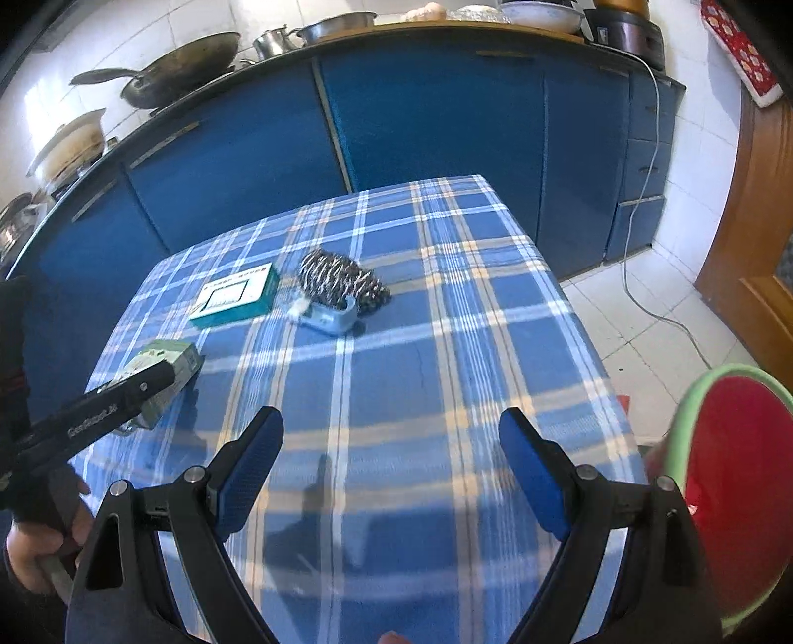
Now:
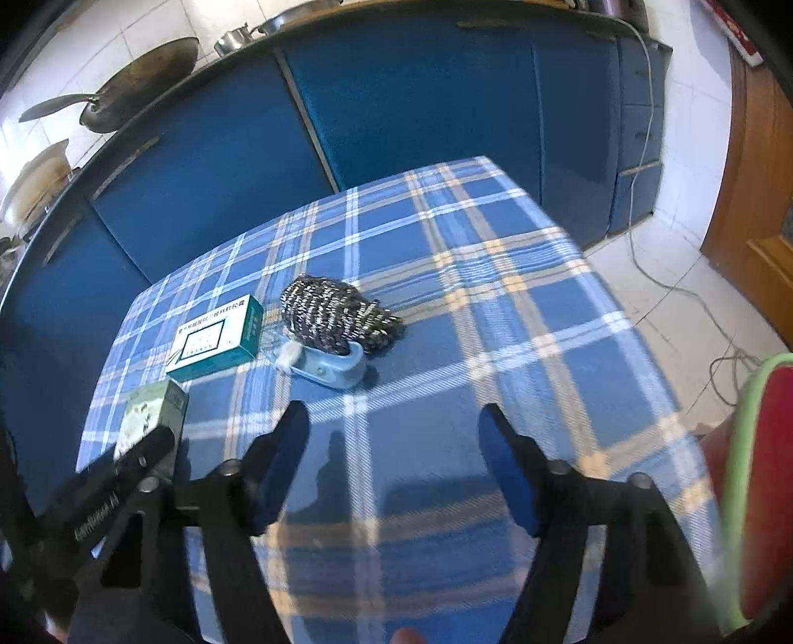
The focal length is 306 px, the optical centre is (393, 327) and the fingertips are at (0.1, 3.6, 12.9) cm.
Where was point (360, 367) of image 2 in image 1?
[352, 314]
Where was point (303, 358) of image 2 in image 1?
[309, 312]
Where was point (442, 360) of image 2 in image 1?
[415, 320]
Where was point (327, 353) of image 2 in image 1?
[329, 309]
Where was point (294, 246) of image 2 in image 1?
[310, 232]
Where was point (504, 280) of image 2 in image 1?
[472, 270]
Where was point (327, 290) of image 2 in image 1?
[335, 260]
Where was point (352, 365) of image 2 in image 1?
[346, 314]
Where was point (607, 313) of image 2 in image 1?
[552, 300]
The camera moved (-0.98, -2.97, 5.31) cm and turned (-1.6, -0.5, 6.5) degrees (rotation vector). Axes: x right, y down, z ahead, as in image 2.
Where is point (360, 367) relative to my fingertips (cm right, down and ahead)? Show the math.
Same point in image 1: (352, 314)
Lens distortion: small
With the camera's turn undone = (352, 314) rotated by (1.6, 0.5, -6.5) degrees = (353, 310)
Shift in y = 310 - 367 = -57 px
Pixels from centre = 310 - 327 = -17 px
Depth = (focal length * move down - pixels from centre * move ahead) / shift = (306 * (-2.97) - (-17) * 5.31) / (-57) = (-908.82 - (-90.27)) / (-57) = -818.55 / (-57) = 14.4 cm
Right of the camera = (x - centre x) * depth / focal length = (360 - 393) * 14.4 / 306 = -1.6 cm
Down from the camera = (y - centre y) * depth / focal length = (367 - 327) * 14.4 / 306 = 1.9 cm
Offset = (right, down, depth) - fingertips = (-1.6, 1.9, 14.4) - (0.1, 3.6, 12.9) = (-1.7, -1.7, 1.5) cm
Between the fingers? no
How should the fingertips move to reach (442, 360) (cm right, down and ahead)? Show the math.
Same point in image 1: (415, 320)
Lens distortion: small
With the camera's turn undone = (415, 320) rotated by (1.6, 0.5, -6.5) degrees = (416, 309)
Shift in y = 309 - 360 = -51 px
Pixels from centre = 309 - 327 = -18 px
Depth = (focal length * move down - pixels from centre * move ahead) / shift = (306 * (-2.97) - (-18) * 5.31) / (-51) = (-908.82 - (-95.58)) / (-51) = -813.24 / (-51) = 15.9 cm
Right of the camera = (x - centre x) * depth / focal length = (442 - 393) * 15.9 / 306 = 2.5 cm
Down from the camera = (y - centre y) * depth / focal length = (360 - 327) * 15.9 / 306 = 1.7 cm
Offset = (right, down, depth) - fingertips = (2.5, 1.7, 15.9) - (0.1, 3.6, 12.9) = (2.4, -1.9, 3.0) cm
Between the fingers? no
